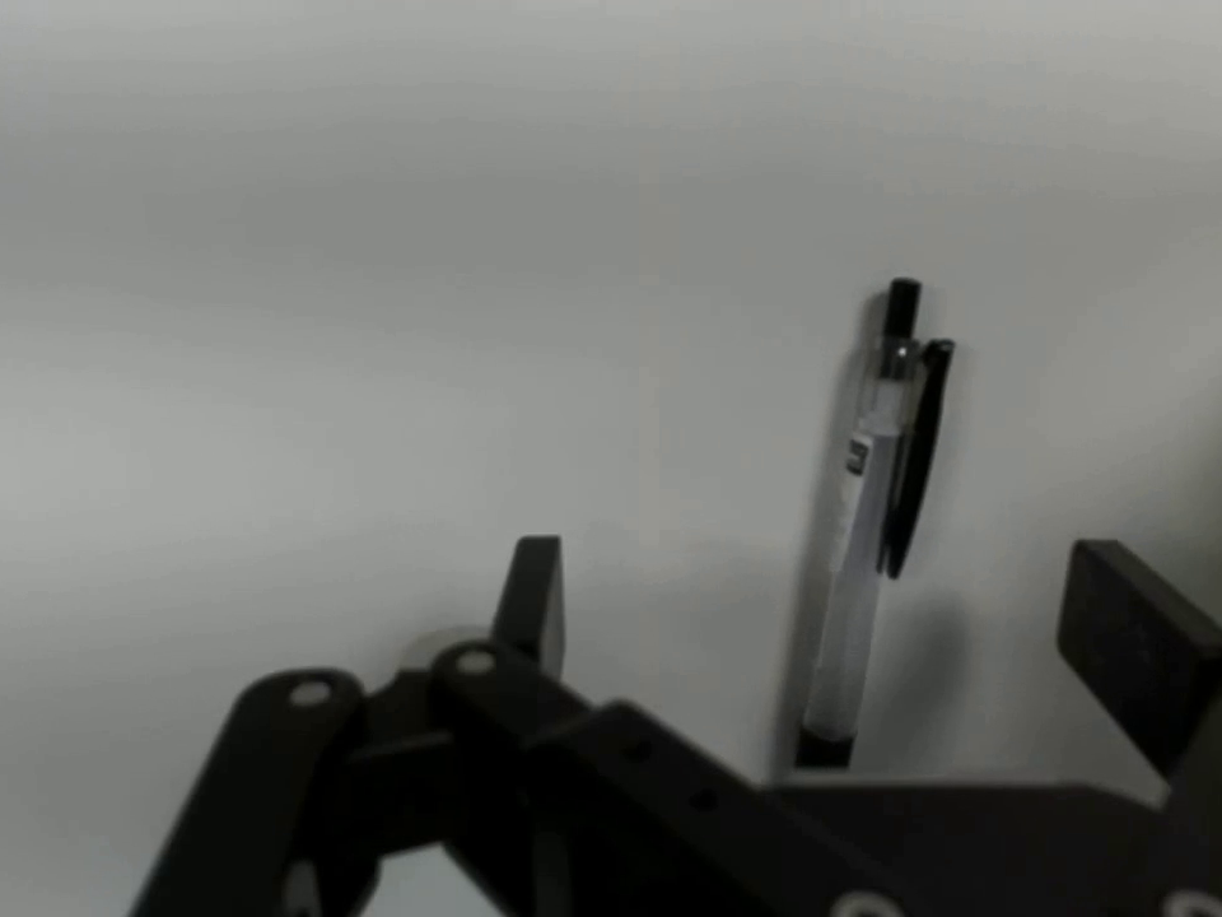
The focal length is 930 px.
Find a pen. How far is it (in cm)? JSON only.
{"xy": [896, 412], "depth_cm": 17.3}
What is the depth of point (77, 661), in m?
0.209
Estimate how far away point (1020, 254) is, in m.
0.168
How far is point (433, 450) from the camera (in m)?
0.188
